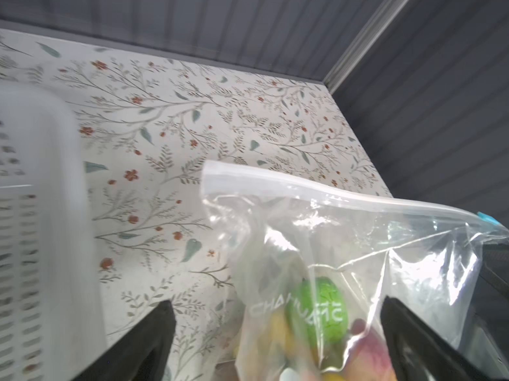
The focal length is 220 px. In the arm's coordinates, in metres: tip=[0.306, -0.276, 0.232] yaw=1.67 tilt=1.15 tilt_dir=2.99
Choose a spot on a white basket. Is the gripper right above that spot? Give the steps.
White basket: pixel (34, 316)
Going straight down, the gripper lands at: (185, 339)
Offset right in the image ≈ -0.134 m
Offset up in the image ≈ 0.014 m
Image right, in the arm's axes = (cos(yaw), sin(yaw)) = (cos(1.67), sin(1.67)) = (-0.099, 0.995)
Image up, in the arm's axes = (-sin(yaw), cos(yaw)) = (-0.995, -0.099)
Move = offset right × image right + offset up × image up = -0.134 × (-0.099, 0.995) + 0.014 × (-0.995, -0.099) = (-0.001, -0.135) m
Goal = tip + move = (0.306, -0.276) + (-0.001, -0.135) = (0.305, -0.411) m
Distance to move = √((-0.001)² + (-0.135)²) = 0.135 m
Lined up (within 0.02 m)? 0.135 ≥ 0.02, so no
